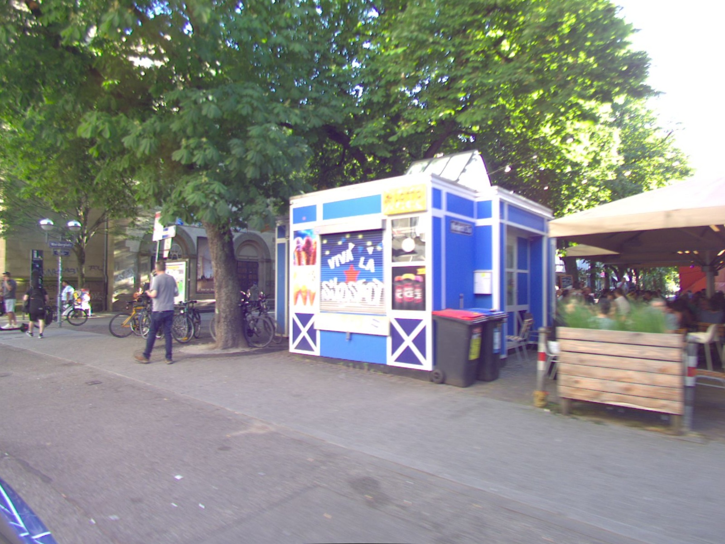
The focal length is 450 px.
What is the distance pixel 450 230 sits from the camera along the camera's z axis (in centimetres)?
723

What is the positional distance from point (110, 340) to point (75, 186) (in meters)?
4.11

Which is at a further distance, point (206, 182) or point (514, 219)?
point (514, 219)

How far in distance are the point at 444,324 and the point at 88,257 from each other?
22.6 m

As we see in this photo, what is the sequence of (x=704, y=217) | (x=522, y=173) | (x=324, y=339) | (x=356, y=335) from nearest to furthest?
(x=704, y=217) → (x=356, y=335) → (x=324, y=339) → (x=522, y=173)

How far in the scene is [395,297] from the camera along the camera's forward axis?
7.22 meters

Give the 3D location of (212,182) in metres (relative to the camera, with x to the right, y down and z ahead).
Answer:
(-2.61, -1.52, 7.88)

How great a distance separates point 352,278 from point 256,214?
2.35m

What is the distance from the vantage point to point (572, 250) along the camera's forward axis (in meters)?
13.2

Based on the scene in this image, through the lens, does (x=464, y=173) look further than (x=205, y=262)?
No

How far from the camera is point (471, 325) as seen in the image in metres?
6.41

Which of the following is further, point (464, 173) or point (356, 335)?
point (464, 173)

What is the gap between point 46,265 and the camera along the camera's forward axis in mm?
21846

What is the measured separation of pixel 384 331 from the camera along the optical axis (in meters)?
7.27

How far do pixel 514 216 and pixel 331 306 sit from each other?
377cm

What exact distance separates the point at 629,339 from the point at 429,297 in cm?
271

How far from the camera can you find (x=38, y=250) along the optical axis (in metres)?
21.6

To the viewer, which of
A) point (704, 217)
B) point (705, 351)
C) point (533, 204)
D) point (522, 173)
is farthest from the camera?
point (522, 173)

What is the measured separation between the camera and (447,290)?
7174 millimetres

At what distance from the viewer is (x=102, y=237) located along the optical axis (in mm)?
23732

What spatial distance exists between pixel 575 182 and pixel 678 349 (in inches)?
554

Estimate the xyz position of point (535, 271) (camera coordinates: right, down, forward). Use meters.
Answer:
(3.89, -0.01, 10.13)

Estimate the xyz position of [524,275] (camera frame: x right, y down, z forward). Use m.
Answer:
(3.54, 0.08, 9.88)
